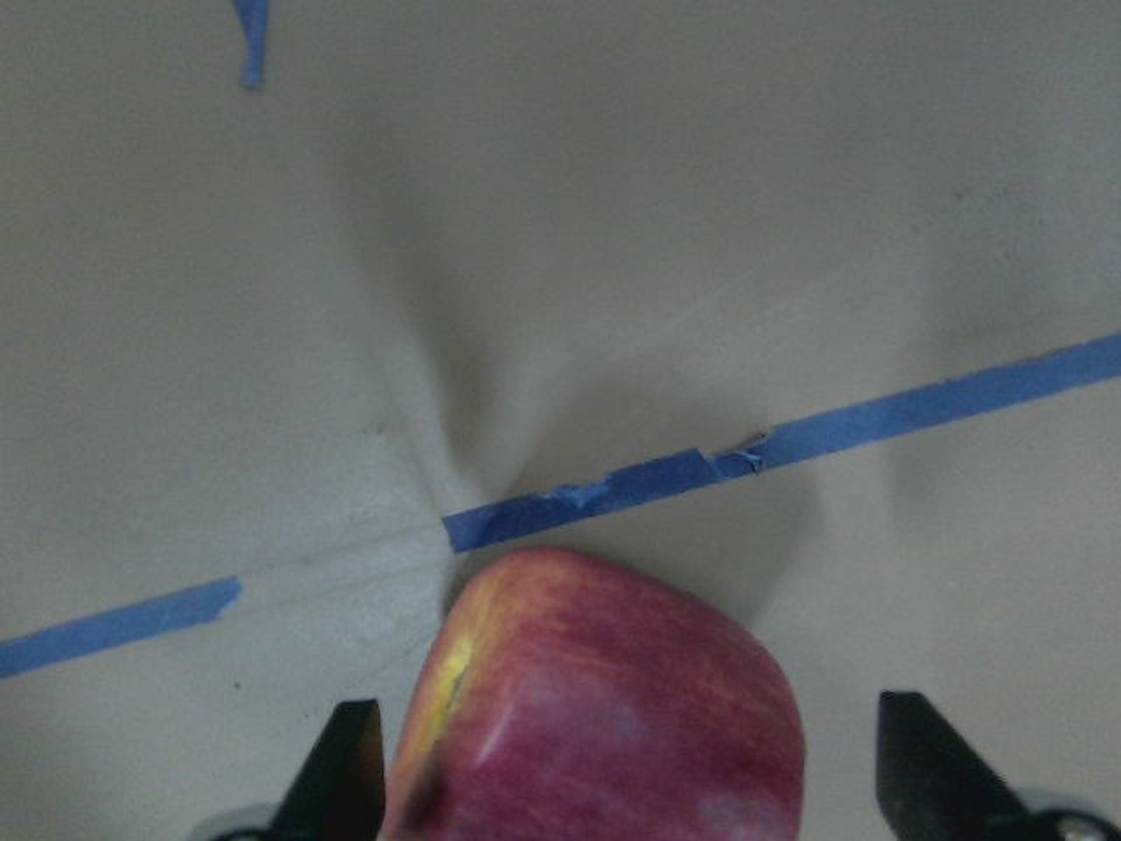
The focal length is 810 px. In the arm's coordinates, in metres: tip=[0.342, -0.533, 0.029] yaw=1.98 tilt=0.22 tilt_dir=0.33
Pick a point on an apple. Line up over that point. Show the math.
Apple: at (592, 705)
Spot straight below the gripper: (624, 713)
Error right in the image ≈ -0.006 m
Error up in the image ≈ 0.016 m
Image right, in the arm's axes = (cos(yaw), sin(yaw)) = (cos(1.98), sin(1.98)) = (-0.398, 0.917)
Image up, in the arm's axes = (-sin(yaw), cos(yaw)) = (-0.917, -0.398)
Move = error right × image right + error up × image up = -0.006 × (-0.398, 0.917) + 0.016 × (-0.917, -0.398) = (-0.012, -0.012) m
New position = tip + move = (0.342, -0.533) + (-0.012, -0.012) = (0.330, -0.545) m
Length of the move = √((-0.012)² + (-0.012)²) = 0.017 m
Lined up before moving (within 0.02 m)? 0.017 < 0.02, so yes
